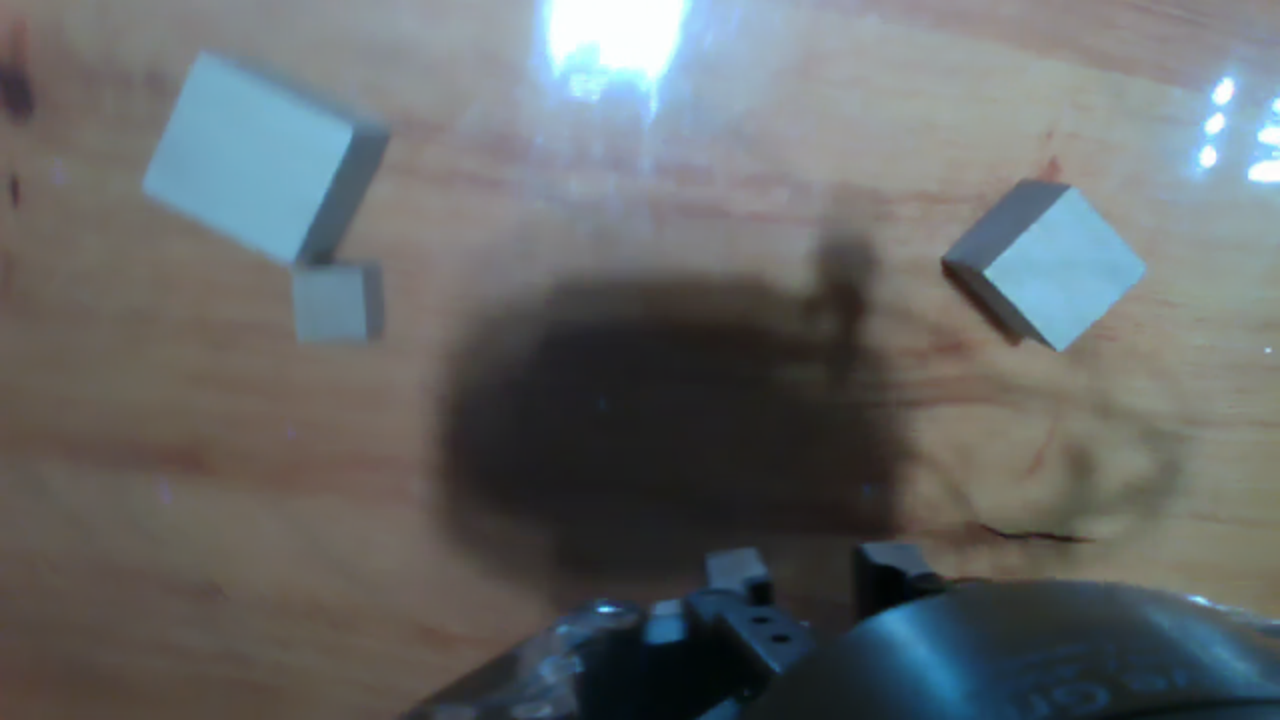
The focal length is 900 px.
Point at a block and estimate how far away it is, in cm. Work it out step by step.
Location: (269, 157)
Edges: (231, 236), (297, 88)
Size in pixels = sqrt((297 - 231)**2 + (236 - 88)**2) = 162 px
True size ~ 6.0 cm
Depth = focal length * true size / size in pixels = 900 * 6.0 / 162 = 33.3 cm
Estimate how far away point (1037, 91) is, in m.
0.398
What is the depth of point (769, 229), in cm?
40.7
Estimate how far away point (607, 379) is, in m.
0.420
